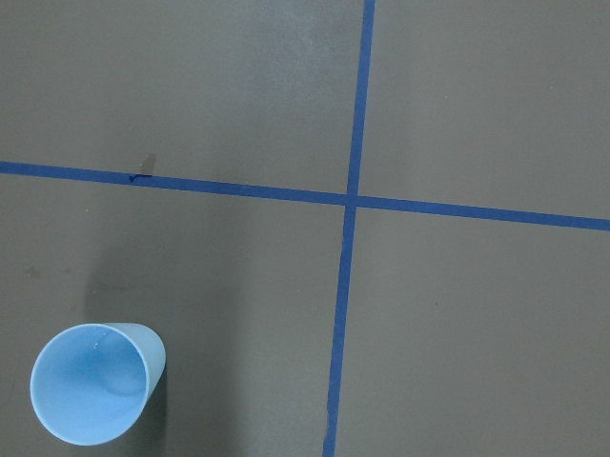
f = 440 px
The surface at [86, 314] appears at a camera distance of 37 cm.
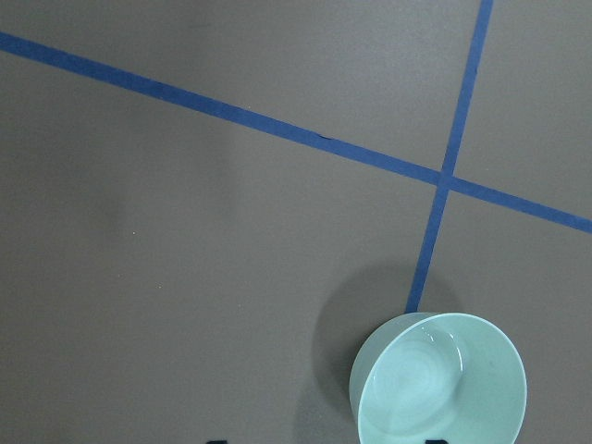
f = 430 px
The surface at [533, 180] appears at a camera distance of 33 cm.
